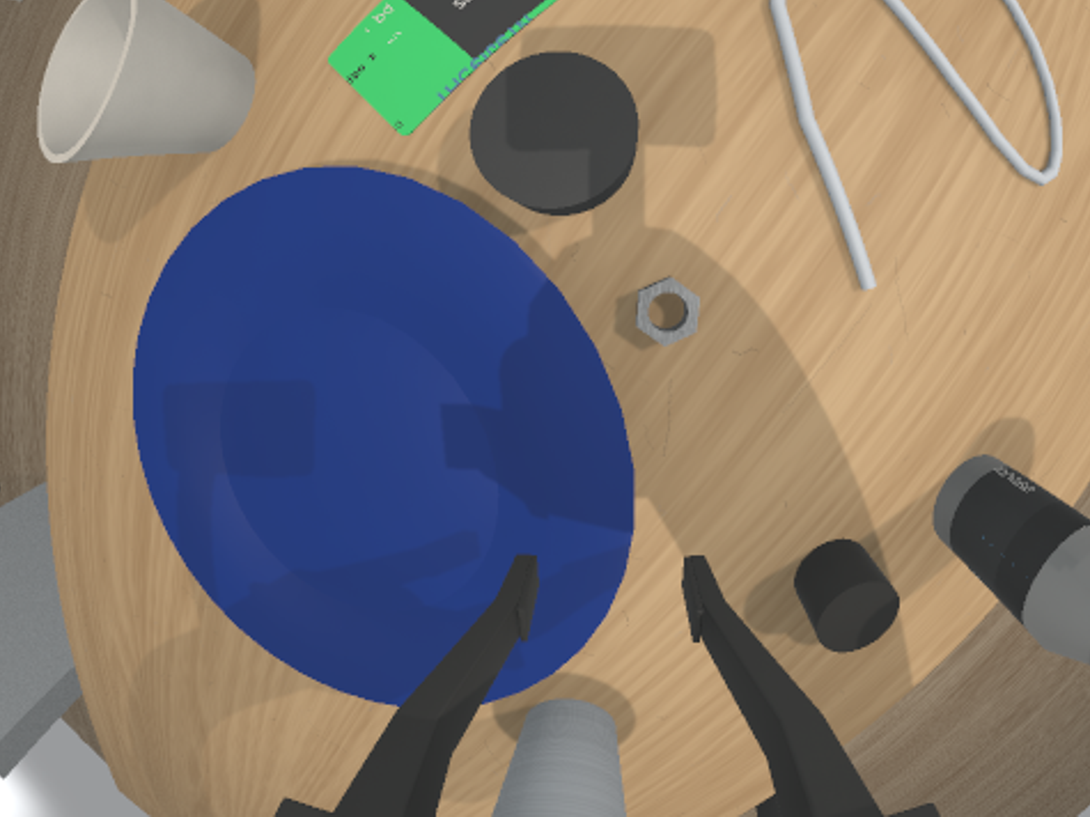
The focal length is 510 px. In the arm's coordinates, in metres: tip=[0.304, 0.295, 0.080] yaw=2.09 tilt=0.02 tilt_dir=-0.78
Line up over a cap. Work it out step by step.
Cap: at (845, 595)
Spot straight below the gripper: (612, 532)
Offset right in the image ≈ 0.084 m
Offset up in the image ≈ -0.022 m
Image right, in the arm's axes = (cos(yaw), sin(yaw)) = (cos(2.09), sin(2.09)) = (-0.496, 0.868)
Image up, in the arm's axes = (-sin(yaw), cos(yaw)) = (-0.868, -0.496)
Move = offset right * image right + offset up * image up = 0.084 * (-0.496, 0.868) + (-0.022) * (-0.868, -0.496) = (-0.023, 0.084) m
Target = tip + move = (0.304, 0.295) + (-0.023, 0.084) = (0.281, 0.379) m
Length of the move = sqrt((-0.023)^2 + 0.084^2) = 0.087 m
Lined up before moving (within 0.02 m)? 0.087 >= 0.02, so no
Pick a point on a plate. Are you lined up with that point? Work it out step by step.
Plate: at (379, 430)
Spot straight below the gripper: (612, 532)
Offset right in the image ≈ -0.087 m
Offset up in the image ≈ 0.030 m
Image right, in the arm's axes = (cos(yaw), sin(yaw)) = (cos(2.09), sin(2.09)) = (-0.496, 0.868)
Image up, in the arm's axes = (-sin(yaw), cos(yaw)) = (-0.868, -0.496)
Move = offset right * image right + offset up * image up = -0.087 * (-0.496, 0.868) + 0.030 * (-0.868, -0.496) = (0.017, -0.090) m
Target = tip + move = (0.304, 0.295) + (0.017, -0.090) = (0.321, 0.205) m
Length of the move = sqrt(0.017^2 + (-0.090)^2) = 0.092 m
Lined up (within 0.02 m)? 0.092 >= 0.02, so no
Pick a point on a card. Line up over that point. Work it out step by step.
Card: at (430, 47)
Spot straight below the gripper: (612, 532)
Offset right in the image ≈ -0.066 m
Offset up in the image ≈ 0.171 m
Image right, in the arm's axes = (cos(yaw), sin(yaw)) = (cos(2.09), sin(2.09)) = (-0.496, 0.868)
Image up, in the arm's axes = (-sin(yaw), cos(yaw)) = (-0.868, -0.496)
Move = offset right * image right + offset up * image up = -0.066 * (-0.496, 0.868) + 0.171 * (-0.868, -0.496) = (-0.116, -0.142) m
Target = tip + move = (0.304, 0.295) + (-0.116, -0.142) = (0.188, 0.153) m
Length of the move = sqrt((-0.116)^2 + (-0.142)^2) = 0.183 m
Lined up before moving (within 0.02 m)? 0.183 >= 0.02, so no
